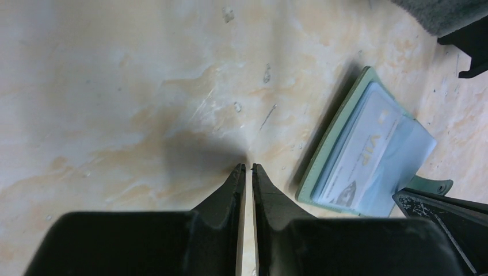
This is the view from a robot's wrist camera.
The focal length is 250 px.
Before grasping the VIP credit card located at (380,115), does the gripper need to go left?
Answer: no
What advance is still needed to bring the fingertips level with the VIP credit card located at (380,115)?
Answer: roughly 5.4 cm
